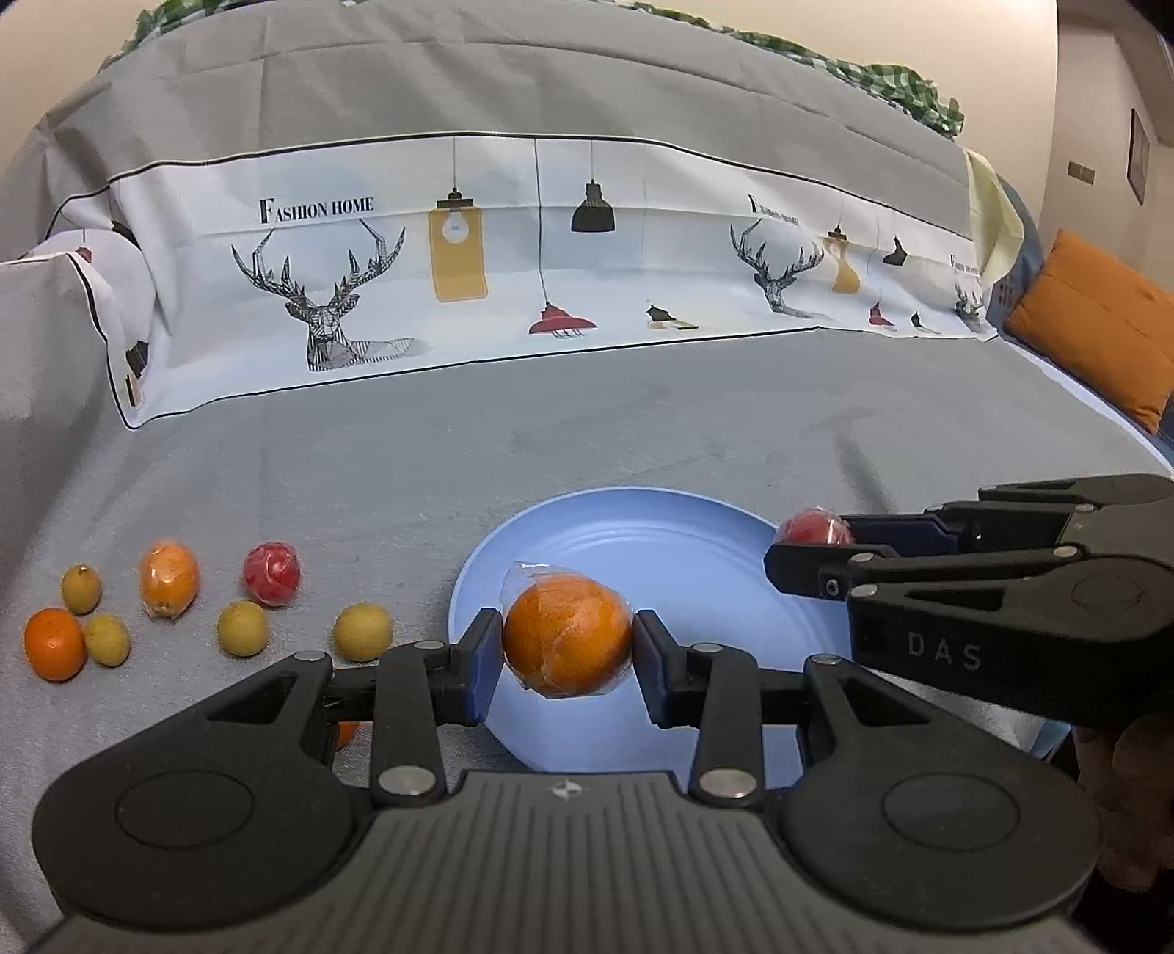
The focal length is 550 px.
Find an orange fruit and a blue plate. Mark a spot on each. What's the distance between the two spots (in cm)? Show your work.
Orange fruit: pixel (569, 630), depth: about 14.4 cm
Blue plate: pixel (679, 555), depth: about 30.9 cm
Offset across the image: about 6.2 cm
Depth offset = 30.9 - 14.4 = 16.5 cm
Straight-line distance = sqrt(offset across the image^2 + depth offset^2) = sqrt(6.2^2 + 16.5^2) = 17.6 cm
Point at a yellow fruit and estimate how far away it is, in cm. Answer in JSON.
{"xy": [365, 627], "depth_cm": 23.0}
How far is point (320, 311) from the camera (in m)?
0.522
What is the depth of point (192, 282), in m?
0.431
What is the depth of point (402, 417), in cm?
41.7
